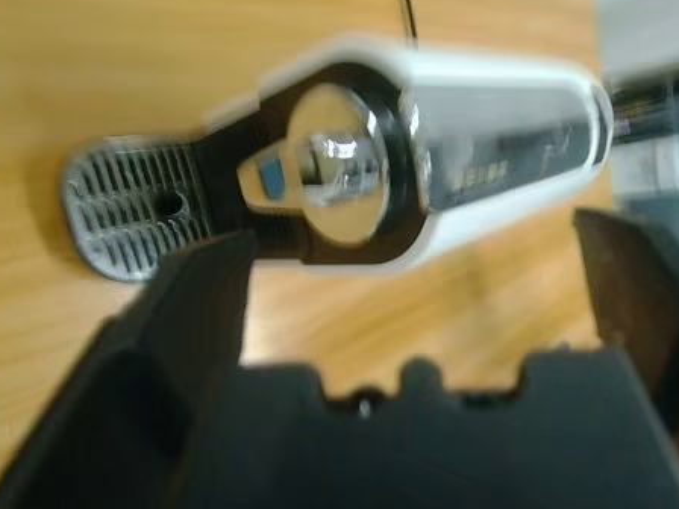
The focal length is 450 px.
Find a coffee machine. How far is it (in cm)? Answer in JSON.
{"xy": [375, 155], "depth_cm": 17.3}
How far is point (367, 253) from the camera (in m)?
0.200
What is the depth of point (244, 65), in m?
0.340
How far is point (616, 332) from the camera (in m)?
0.100
